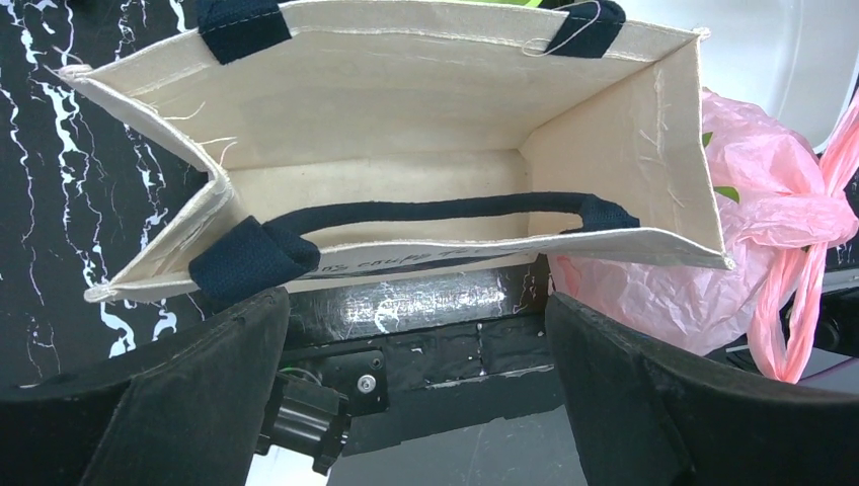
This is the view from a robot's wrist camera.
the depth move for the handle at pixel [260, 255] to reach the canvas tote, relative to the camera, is farther
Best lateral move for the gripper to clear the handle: right.
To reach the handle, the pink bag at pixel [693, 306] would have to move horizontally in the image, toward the left.
